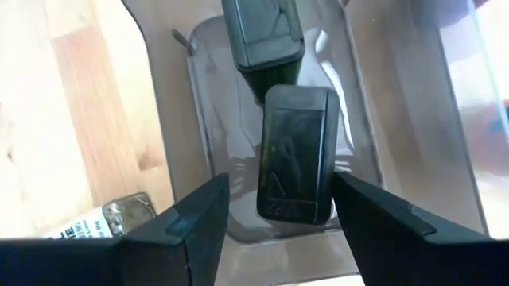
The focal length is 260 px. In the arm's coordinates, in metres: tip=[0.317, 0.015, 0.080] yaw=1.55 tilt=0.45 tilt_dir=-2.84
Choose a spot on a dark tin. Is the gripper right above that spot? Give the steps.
Dark tin: at (294, 151)
Where the gripper would land: (277, 187)
Offset right in the image ≈ 0.008 m
Offset up in the image ≈ 0.015 m
Image right, in the arm's axes = (cos(yaw), sin(yaw)) = (cos(1.55), sin(1.55)) = (0.021, 1.000)
Image up, in the arm's axes = (-sin(yaw), cos(yaw)) = (-1.000, 0.021)
Move = offset right · image right + offset up · image up = 0.008 · (0.021, 1.000) + 0.015 · (-1.000, 0.021) = (-0.015, 0.008) m
Goal = tip + move = (0.317, 0.015) + (-0.015, 0.008) = (0.302, 0.023) m
Distance to move = √((-0.015)² + 0.008²) = 0.017 m
Lined up (within 0.02 m)? 0.017 < 0.02, so yes
